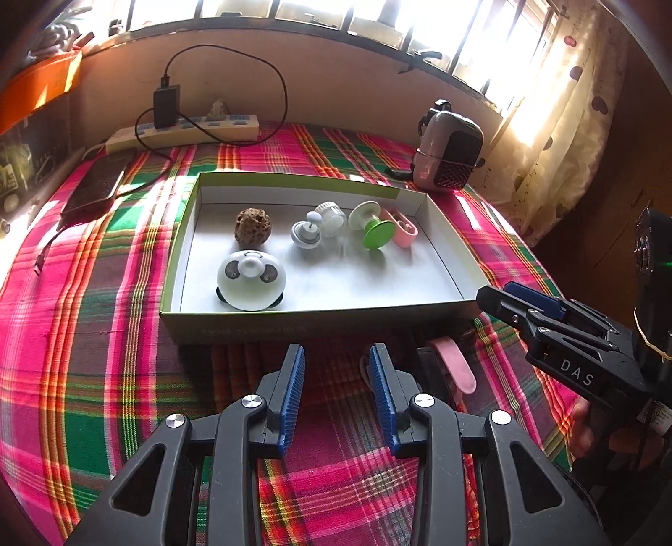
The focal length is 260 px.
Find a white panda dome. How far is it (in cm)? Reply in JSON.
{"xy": [251, 279], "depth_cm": 15.4}
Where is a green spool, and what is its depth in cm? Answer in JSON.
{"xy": [374, 229], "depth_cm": 21.1}
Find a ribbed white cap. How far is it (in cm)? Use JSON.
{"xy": [332, 216], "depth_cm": 21.0}
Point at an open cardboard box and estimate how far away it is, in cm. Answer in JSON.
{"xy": [294, 328], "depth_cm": 14.2}
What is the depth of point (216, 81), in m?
0.319
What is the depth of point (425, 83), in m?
0.424
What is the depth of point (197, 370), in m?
0.128
